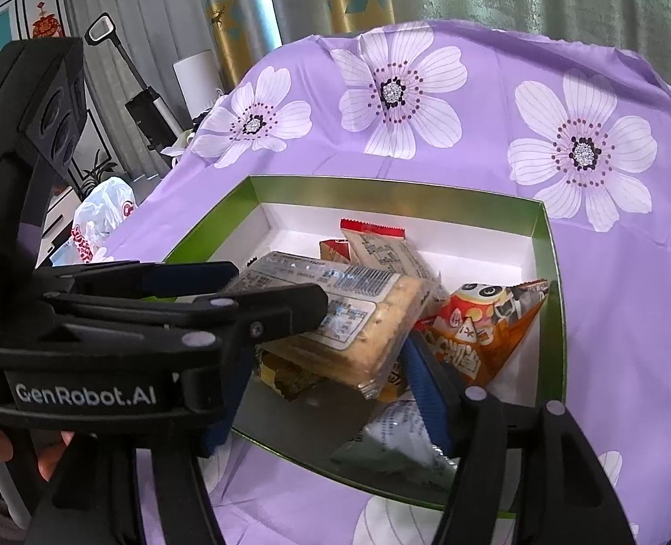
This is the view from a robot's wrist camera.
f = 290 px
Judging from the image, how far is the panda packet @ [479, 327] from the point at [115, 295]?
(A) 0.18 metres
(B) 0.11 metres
A
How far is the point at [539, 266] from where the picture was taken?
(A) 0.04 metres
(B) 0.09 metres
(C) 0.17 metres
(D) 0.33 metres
C
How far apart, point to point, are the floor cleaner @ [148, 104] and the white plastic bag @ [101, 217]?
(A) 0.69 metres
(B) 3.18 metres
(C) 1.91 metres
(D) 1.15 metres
A
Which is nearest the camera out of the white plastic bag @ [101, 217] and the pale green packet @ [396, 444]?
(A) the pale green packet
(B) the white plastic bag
A
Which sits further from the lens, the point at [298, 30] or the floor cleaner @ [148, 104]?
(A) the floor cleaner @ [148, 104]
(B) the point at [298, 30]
A
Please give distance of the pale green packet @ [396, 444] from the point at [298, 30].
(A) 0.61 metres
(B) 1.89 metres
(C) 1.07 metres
C
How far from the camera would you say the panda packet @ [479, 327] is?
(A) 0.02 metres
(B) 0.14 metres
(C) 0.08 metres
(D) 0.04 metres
B
